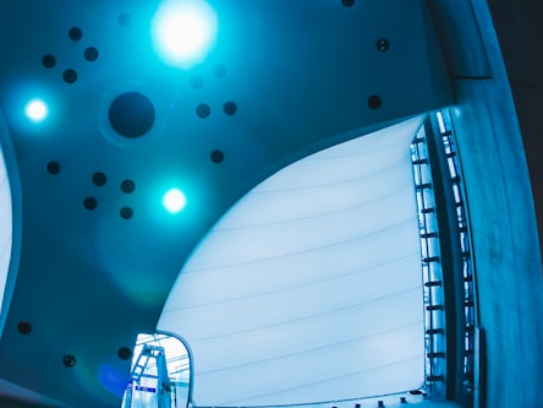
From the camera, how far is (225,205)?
9.31 m

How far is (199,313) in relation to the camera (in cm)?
1022

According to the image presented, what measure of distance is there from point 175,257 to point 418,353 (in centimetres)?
386

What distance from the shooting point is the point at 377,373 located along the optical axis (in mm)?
10839

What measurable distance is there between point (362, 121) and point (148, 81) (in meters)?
2.86

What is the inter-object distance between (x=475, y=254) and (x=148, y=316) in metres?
4.40

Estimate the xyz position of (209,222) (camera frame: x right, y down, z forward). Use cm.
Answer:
(-89, 25, 936)

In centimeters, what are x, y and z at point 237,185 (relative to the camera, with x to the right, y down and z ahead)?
(-49, -26, 923)

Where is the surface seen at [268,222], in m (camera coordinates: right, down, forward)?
(-0.08, 0.26, 10.13)

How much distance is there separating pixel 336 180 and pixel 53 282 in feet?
14.2

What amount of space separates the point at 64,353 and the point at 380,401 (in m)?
4.50

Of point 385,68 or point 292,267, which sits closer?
point 385,68

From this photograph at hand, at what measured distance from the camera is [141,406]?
327 inches

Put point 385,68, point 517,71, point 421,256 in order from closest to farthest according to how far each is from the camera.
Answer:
point 517,71
point 385,68
point 421,256

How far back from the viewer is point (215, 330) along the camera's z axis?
10.5 m

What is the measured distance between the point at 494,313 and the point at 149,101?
505cm

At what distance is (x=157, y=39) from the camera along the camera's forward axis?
28.7ft

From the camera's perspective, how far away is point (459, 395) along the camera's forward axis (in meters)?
9.73

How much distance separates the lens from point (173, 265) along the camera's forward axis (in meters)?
9.43

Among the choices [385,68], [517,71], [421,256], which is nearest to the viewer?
[517,71]

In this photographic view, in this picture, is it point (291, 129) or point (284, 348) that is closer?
point (291, 129)

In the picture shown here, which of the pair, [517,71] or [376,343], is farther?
[376,343]

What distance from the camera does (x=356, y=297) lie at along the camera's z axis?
1095 cm
